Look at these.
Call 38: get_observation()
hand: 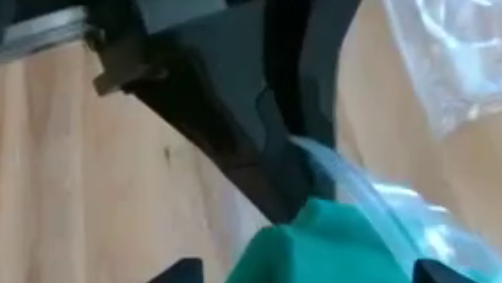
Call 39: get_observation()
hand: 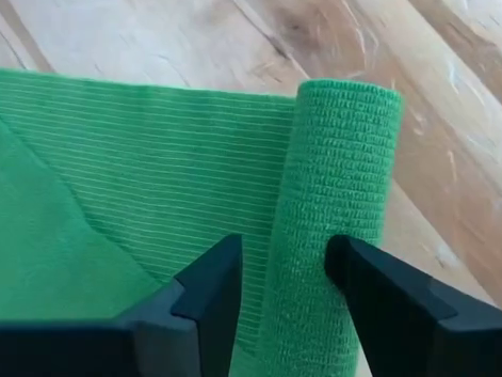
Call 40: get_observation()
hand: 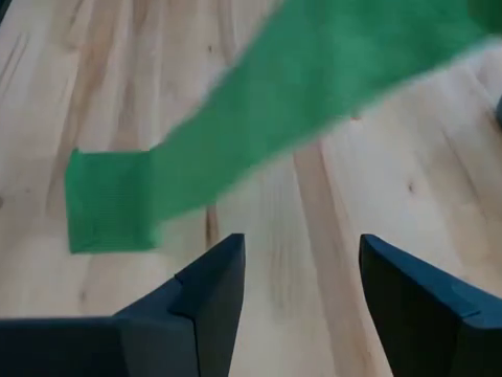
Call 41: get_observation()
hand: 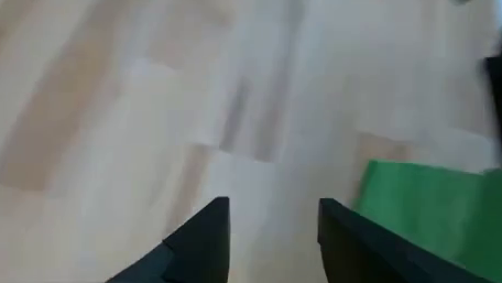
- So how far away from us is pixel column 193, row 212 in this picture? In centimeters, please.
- 17.5 cm.
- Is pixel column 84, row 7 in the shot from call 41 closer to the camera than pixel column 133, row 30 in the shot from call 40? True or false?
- True.
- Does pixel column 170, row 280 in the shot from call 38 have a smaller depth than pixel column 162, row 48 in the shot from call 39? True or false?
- True.
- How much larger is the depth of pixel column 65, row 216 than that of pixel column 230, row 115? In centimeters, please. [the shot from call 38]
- 20.4 cm.
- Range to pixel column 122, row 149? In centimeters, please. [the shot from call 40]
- 32.6 cm.
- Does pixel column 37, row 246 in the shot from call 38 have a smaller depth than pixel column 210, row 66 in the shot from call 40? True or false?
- True.
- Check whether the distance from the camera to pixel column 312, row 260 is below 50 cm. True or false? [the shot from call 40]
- True.
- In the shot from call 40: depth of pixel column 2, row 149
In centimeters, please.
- 32.0 cm.
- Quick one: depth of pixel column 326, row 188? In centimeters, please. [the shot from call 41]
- 19.0 cm.
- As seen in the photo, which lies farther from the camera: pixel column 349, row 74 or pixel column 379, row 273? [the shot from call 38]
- Pixel column 349, row 74.
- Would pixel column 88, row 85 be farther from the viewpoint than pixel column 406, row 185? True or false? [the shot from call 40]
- True.
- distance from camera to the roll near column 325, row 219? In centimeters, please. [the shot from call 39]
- 10.2 cm.
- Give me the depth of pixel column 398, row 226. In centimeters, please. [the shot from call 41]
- 17.7 cm.
